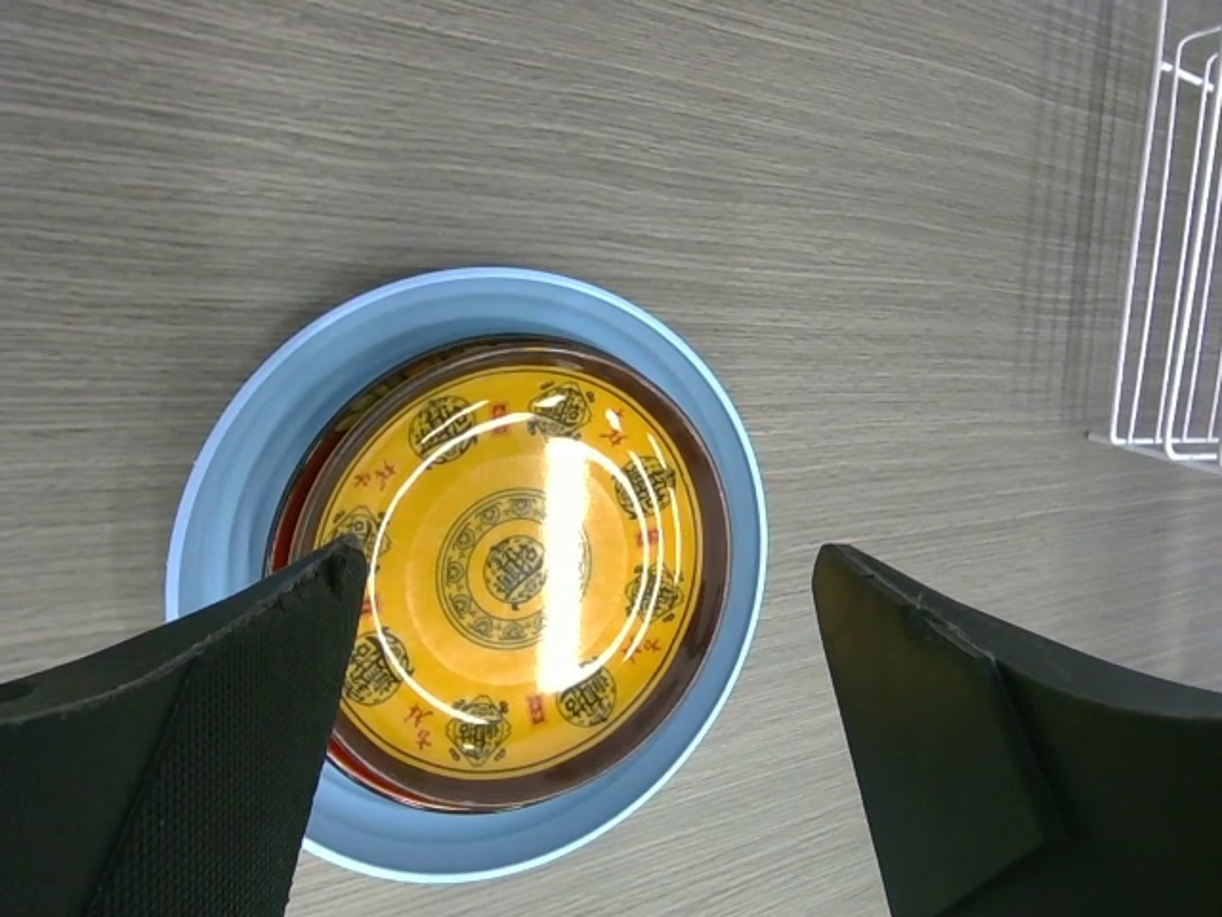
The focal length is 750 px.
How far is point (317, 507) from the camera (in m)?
0.213
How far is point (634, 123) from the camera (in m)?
0.272
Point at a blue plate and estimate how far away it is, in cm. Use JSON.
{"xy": [363, 339], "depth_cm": 21.5}
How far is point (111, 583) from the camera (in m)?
0.211
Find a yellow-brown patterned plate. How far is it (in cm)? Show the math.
Position in the image: (527, 495)
Endpoints: (462, 351), (570, 787)
Span in pixels = √((570 − 462)² + (787 − 351)²) = 449 px
Real span ≈ 15.3 cm
Distance = focal length × real span / span in pixels = 750 × 15.3 / 449 = 25.6 cm
